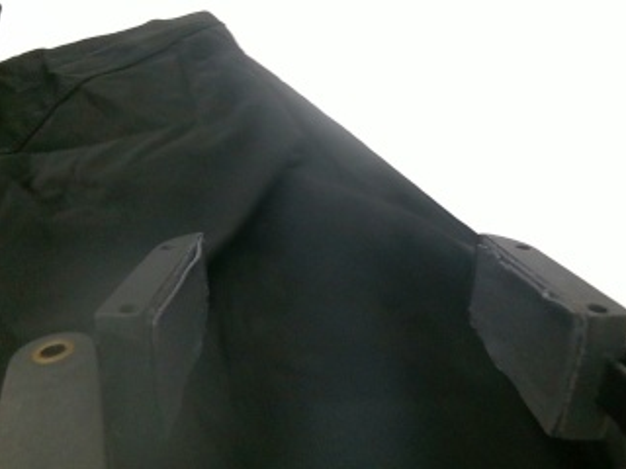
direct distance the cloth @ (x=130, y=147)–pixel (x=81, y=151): 3 cm.
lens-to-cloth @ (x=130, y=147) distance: 22 cm.
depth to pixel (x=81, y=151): 22 cm.
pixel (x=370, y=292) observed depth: 16 cm.
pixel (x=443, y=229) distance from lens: 17 cm.
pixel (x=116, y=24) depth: 29 cm.
